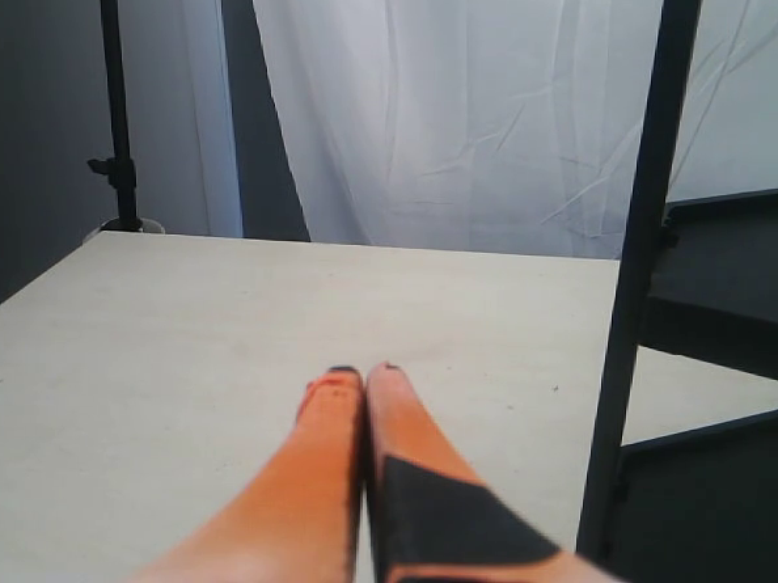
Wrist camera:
Operator: How far in the gripper's pointing direction does the rack post at (642, 256) lie beyond the fingertips? No need to be exact. Tell me briefly.
Robot: 13 cm more.
Operator: Which way must you shift to be aligned with the rack post at (642, 256): left or right? Tell me briefly.
Robot: Confirmed: right.
